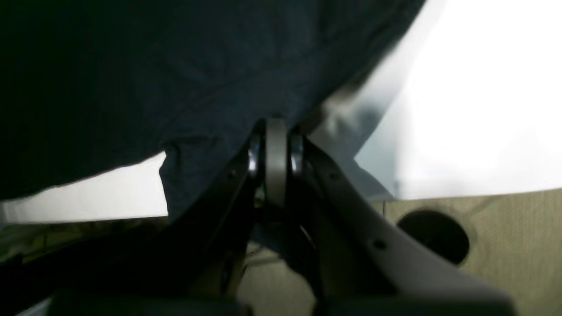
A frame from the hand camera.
Q1. Give a pixel on the T-shirt, and its distance along the optical axis in centimeters. If it isn't there, say 'skip'.
A1. x=131, y=79, 19.9 centimetres

Q2. How far apart are the surface at x=516, y=100 and the surface at x=8, y=35 in real space, point to point? Report lengths in centimeters.
A2. 44.6 centimetres.

